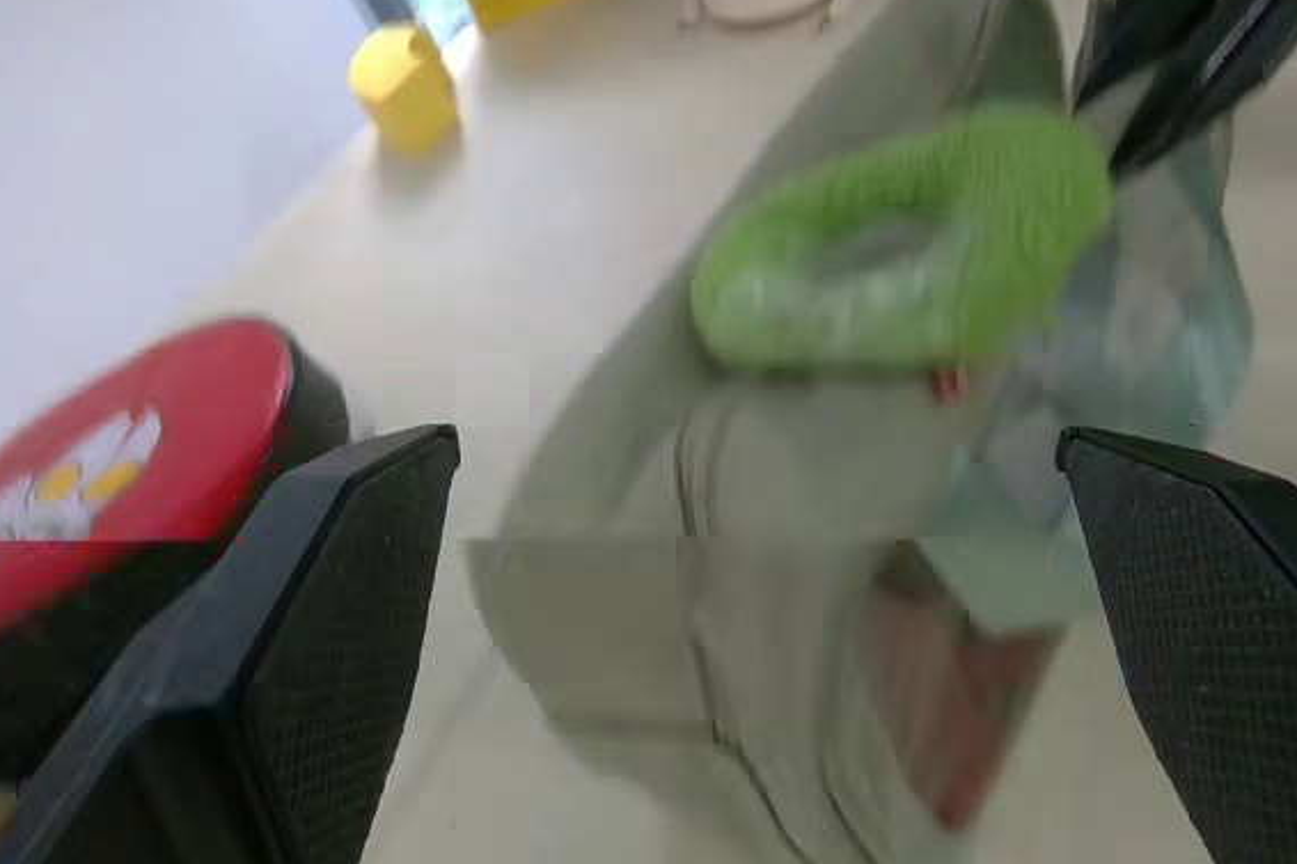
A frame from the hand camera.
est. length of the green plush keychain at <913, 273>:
7.5 cm
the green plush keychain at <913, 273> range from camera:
15.3 cm
